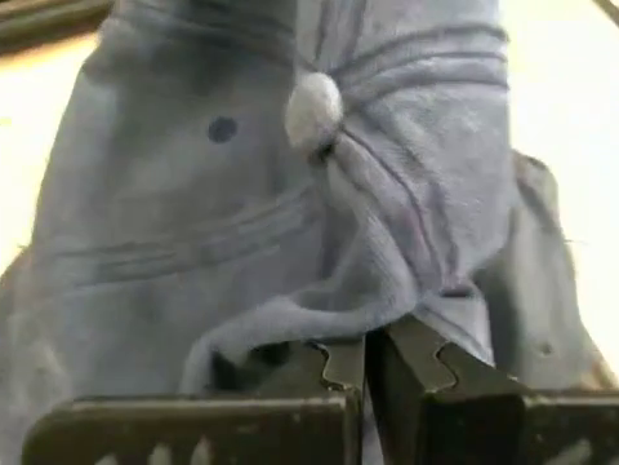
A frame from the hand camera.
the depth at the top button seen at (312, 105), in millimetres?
86
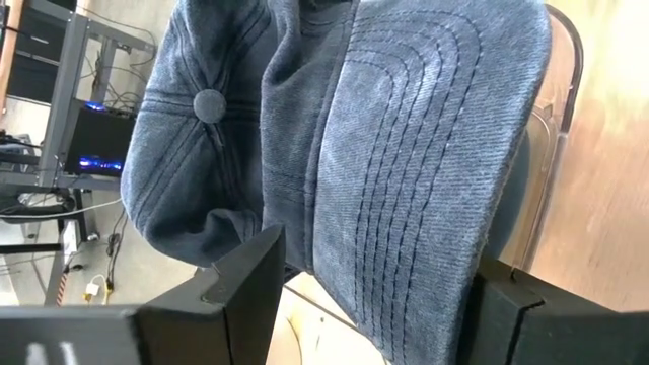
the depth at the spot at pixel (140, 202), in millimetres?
180
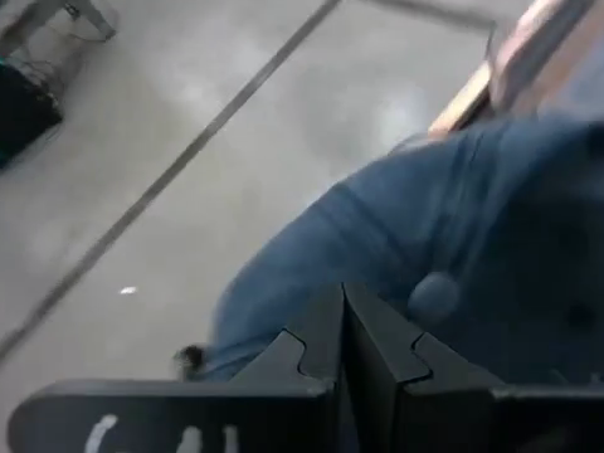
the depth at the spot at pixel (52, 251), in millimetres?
1825
